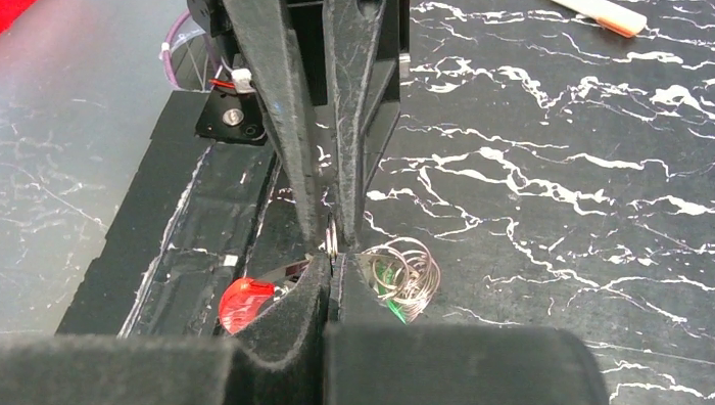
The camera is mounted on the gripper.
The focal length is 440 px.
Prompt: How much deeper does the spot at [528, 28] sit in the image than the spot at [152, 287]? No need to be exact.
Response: 13 centimetres

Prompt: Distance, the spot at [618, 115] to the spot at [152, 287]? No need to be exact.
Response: 44 centimetres

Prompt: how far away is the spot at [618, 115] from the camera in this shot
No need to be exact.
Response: 41 centimetres

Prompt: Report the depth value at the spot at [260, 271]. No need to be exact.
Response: 35 centimetres

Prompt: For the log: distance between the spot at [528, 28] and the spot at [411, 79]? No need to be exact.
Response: 15 centimetres

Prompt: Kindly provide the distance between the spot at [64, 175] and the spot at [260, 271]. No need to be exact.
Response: 22 centimetres

